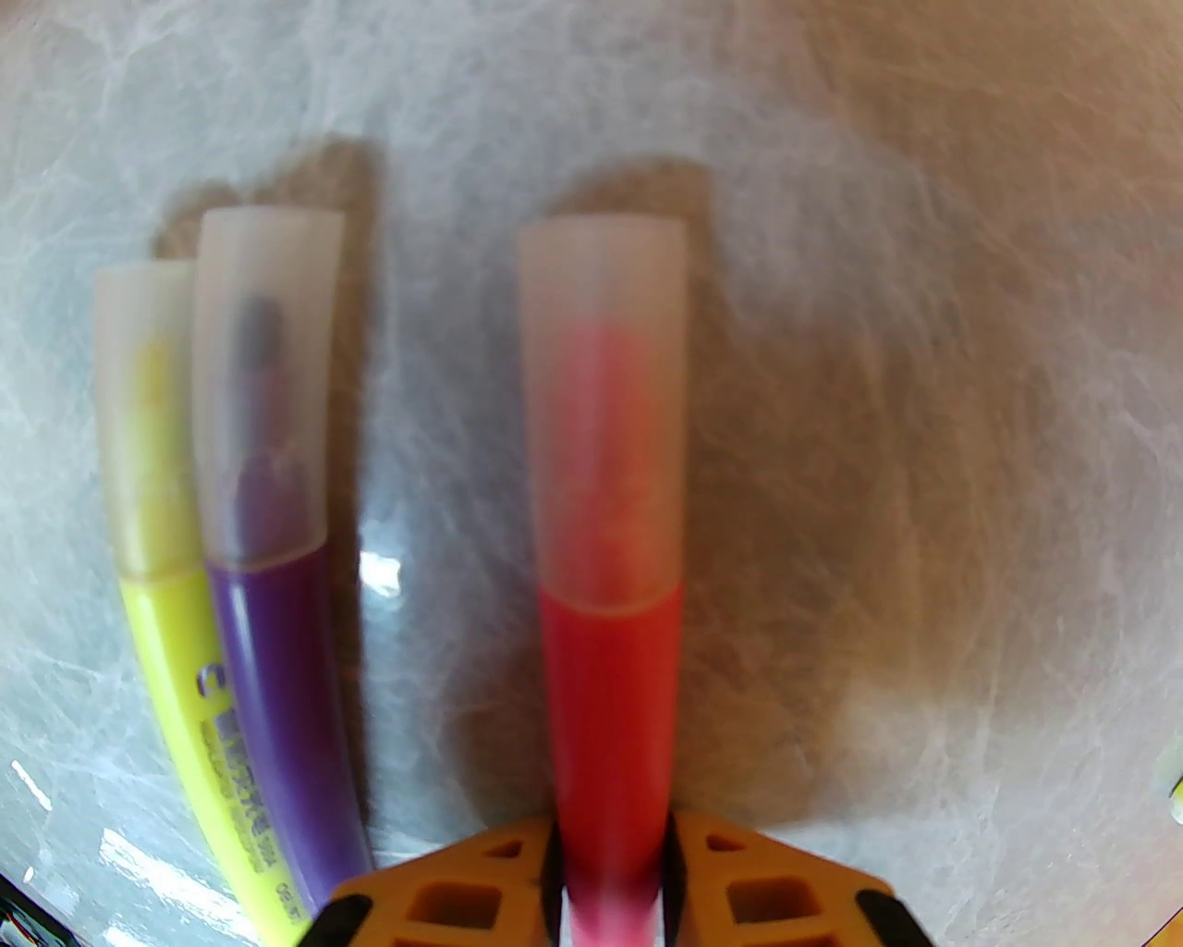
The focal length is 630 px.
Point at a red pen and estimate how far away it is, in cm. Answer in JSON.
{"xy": [602, 281], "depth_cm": 5.1}
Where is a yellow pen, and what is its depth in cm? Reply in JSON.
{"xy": [141, 301], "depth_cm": 5.0}
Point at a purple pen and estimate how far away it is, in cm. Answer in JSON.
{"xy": [264, 261], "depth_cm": 5.1}
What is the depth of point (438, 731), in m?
0.081
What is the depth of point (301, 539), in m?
0.061
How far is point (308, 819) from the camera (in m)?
0.072
